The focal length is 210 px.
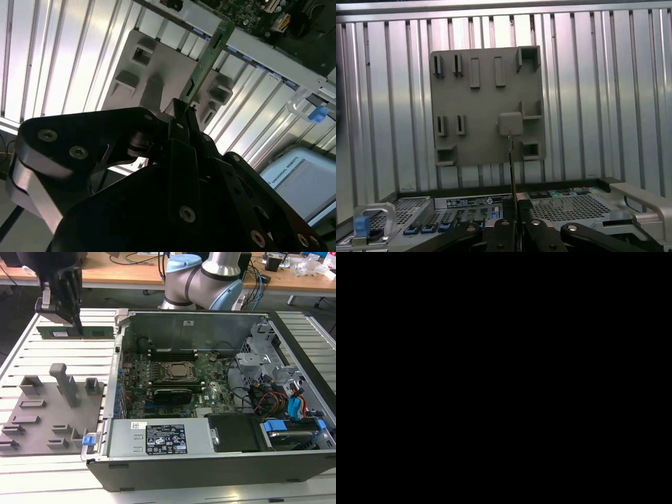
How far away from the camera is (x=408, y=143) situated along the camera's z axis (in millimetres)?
391

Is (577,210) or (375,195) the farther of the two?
(375,195)

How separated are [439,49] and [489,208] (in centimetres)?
30.6

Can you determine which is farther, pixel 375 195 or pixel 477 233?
pixel 375 195

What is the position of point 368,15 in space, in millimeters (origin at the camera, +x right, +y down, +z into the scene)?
(-255, -215, 389)

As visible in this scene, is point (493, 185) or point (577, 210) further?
point (493, 185)

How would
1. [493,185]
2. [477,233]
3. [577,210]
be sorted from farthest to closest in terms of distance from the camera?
[493,185] > [577,210] > [477,233]

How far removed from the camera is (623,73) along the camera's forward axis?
40.9 centimetres

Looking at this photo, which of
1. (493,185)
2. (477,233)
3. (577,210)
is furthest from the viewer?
(493,185)

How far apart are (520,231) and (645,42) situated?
18.12 inches

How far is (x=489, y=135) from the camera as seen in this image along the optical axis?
39.1 cm

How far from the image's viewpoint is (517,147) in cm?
39.3

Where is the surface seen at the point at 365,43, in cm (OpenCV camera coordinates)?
(-26.3, -16.4, 39.3)

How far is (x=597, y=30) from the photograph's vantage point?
0.407 metres

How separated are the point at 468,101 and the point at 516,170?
0.159 meters

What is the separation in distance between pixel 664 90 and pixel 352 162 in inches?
24.47

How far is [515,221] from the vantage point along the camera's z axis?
4.84 inches

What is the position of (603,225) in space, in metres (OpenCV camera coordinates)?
(0.122, 0.117, 0.251)

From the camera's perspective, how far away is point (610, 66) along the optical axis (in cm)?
40.9

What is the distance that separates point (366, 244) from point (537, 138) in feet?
0.967

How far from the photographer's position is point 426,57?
0.394 metres

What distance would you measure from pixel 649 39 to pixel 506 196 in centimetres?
41.5

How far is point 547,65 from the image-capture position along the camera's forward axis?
1.322 ft
